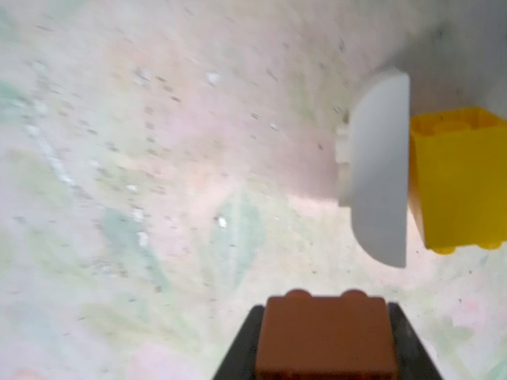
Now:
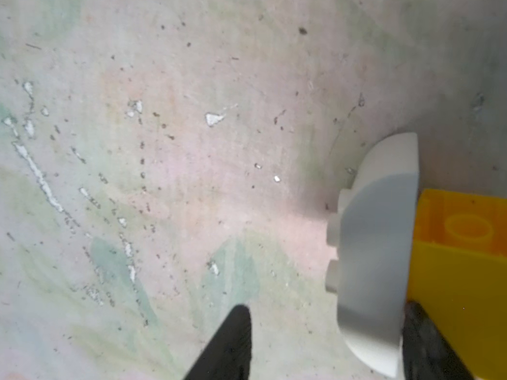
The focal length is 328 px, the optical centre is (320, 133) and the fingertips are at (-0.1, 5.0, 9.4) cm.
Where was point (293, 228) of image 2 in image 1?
[291, 172]
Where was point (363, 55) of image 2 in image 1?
[340, 5]
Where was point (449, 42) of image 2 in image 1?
out of view
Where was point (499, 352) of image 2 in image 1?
[494, 213]
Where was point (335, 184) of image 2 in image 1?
[326, 124]
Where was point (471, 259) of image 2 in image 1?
[461, 137]
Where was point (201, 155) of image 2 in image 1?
[204, 113]
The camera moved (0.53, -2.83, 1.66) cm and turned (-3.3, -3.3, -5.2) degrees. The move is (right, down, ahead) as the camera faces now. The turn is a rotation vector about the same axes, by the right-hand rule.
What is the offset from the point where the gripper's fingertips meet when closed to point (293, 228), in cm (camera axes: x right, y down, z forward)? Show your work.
Match in image 1: (291, 172)
Lens distortion: small
Without the rotation = (291, 172) rotated by (3.3, 3.3, 5.2) degrees = (308, 151)
Disparity in y = 151 - 228 = -77 px
Pixels from centre = 151 - 133 = 18 px
Depth = (focal length × move down - pixels from centre × move ahead) / disparity = (328 × (-2.83) - 18 × 1.66) / (-77) = (-928.24 - 29.88) / (-77) = -958.12 / (-77) = 12.4 cm
Right of the camera ≈ -1.0 cm
Down from the camera ≈ 3.4 cm
Offset = (right, down, depth) - fingertips = (-1.0, 3.4, 12.4) - (-0.1, 5.0, 9.4) = (-0.9, -1.6, 3.0) cm
Between the fingers? no
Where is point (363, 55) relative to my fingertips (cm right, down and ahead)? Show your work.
Match in image 1: (340, 5)
Lens distortion: small, but non-square pixels can throw off triangulation
Depth ≈ 10.6 cm
Right of the camera = (x - centre x) × depth / focal length = (363 - 320) × 10.6 / 328 = 1.4 cm
Down from the camera = (y - centre y) × depth / focal length = (55 - 133) × 10.6 / 328 = -2.5 cm
Offset = (right, down, depth) - fingertips = (1.4, -2.5, 10.6) - (-0.1, 5.0, 9.4) = (1.5, -7.5, 1.2) cm
Between the fingers? no
